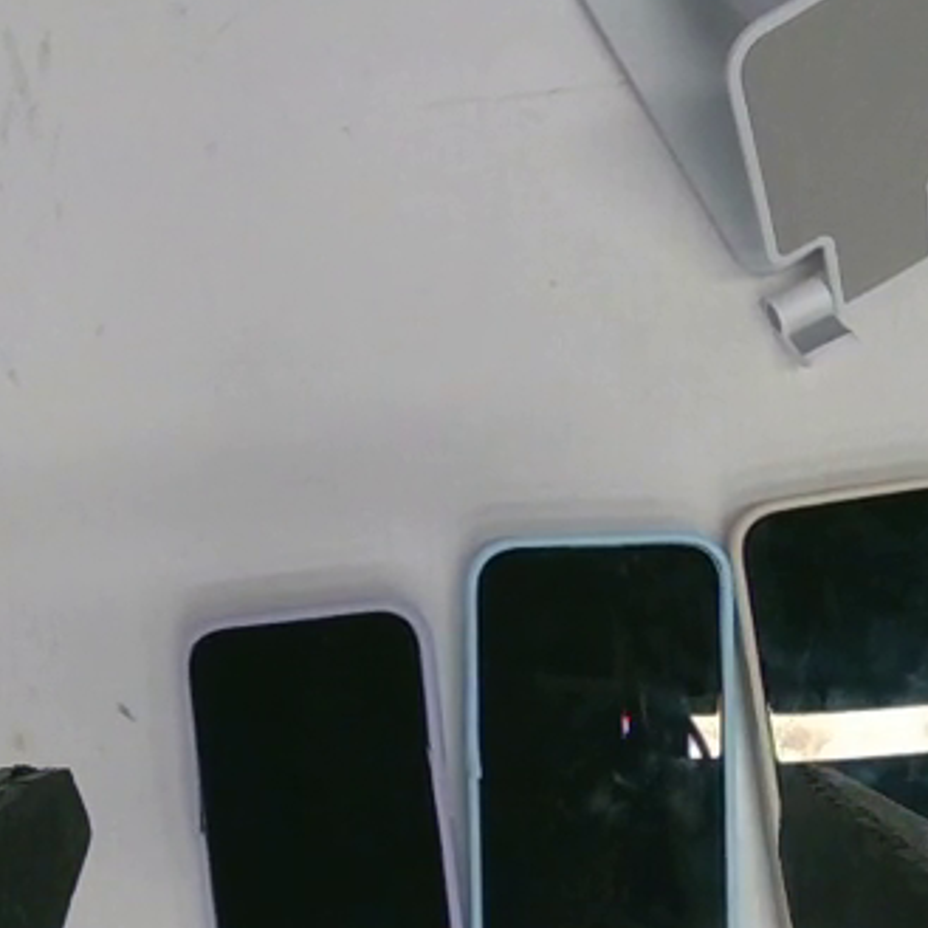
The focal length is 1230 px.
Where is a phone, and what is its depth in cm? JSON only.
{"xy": [596, 616], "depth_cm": 35.5}
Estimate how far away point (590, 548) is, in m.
0.355
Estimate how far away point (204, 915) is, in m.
0.374
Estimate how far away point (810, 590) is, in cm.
34.9
